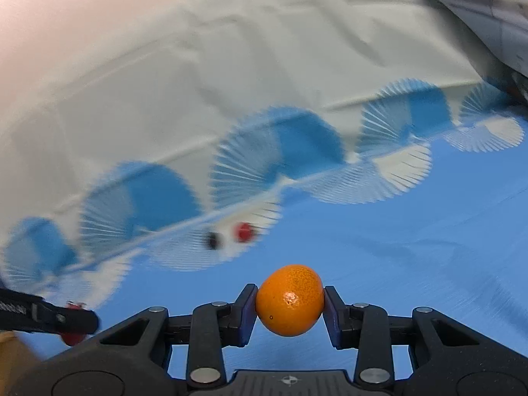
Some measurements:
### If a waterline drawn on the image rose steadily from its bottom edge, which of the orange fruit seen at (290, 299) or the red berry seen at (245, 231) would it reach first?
the orange fruit

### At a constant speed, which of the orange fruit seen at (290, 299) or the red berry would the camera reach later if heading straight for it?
the red berry

